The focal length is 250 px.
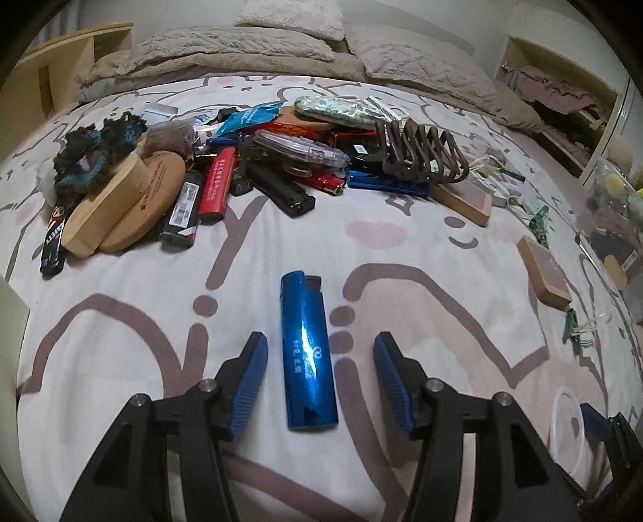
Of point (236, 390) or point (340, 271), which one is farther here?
point (340, 271)

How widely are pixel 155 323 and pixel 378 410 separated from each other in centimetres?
12.0

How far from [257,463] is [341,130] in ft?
0.929

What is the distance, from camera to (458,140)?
15.00 inches

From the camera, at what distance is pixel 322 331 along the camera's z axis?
0.375 ft

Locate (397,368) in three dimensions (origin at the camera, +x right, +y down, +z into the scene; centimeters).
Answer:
(3.0, 3.6, 8.8)

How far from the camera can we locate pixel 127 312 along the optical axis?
10.7 cm

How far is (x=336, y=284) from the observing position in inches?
5.51

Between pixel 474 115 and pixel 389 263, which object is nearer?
pixel 389 263

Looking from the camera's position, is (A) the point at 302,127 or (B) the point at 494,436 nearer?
(B) the point at 494,436

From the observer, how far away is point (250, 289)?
13.1 centimetres

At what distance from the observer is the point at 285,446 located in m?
0.085

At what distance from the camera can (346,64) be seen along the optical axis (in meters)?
0.543

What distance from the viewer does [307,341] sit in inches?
4.30

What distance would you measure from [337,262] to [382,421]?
0.307 feet

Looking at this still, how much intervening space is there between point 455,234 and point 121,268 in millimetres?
253

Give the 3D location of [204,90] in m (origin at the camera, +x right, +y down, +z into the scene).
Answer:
(-0.245, -0.398, 0.377)

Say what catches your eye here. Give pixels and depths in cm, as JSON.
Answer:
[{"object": "bed", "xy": [121, 361], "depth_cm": 9.0}]
